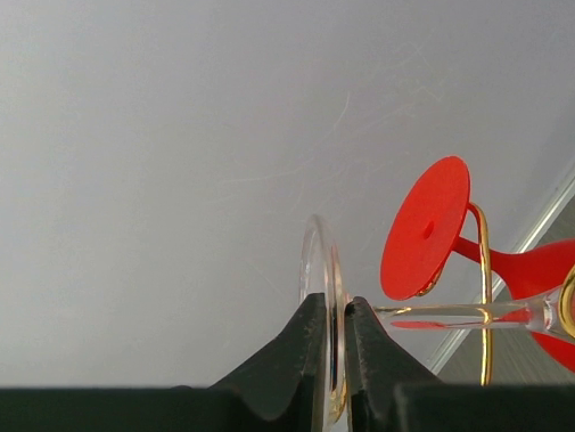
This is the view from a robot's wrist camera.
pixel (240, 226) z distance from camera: 684 millimetres
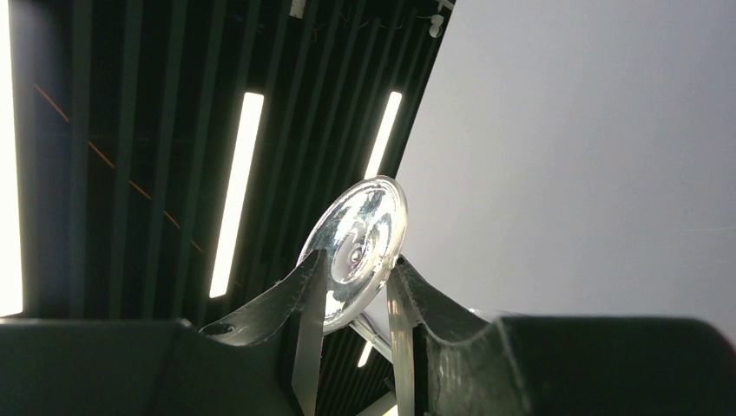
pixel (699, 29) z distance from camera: 546 millimetres
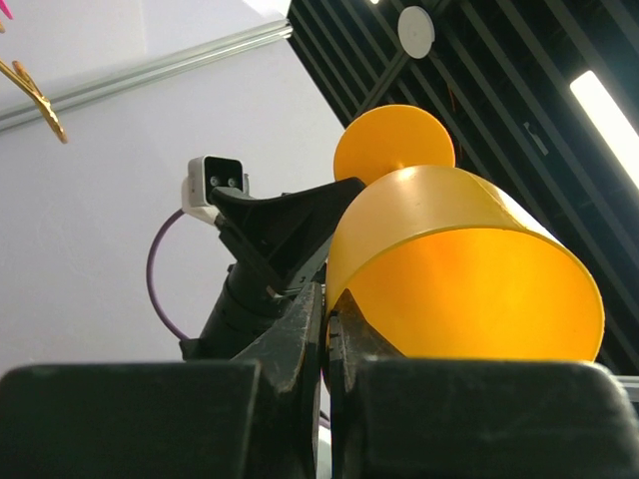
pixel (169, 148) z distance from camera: 904 millimetres
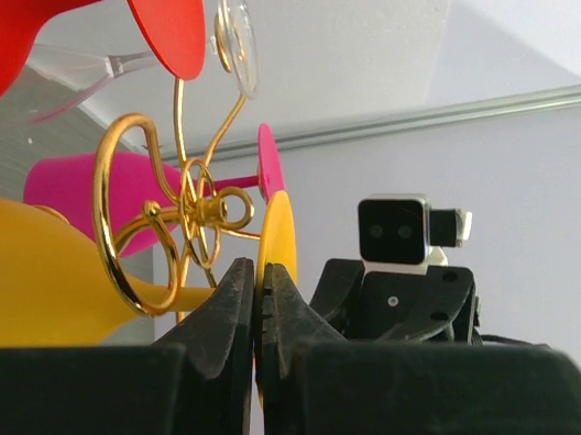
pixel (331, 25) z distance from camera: 662 millimetres
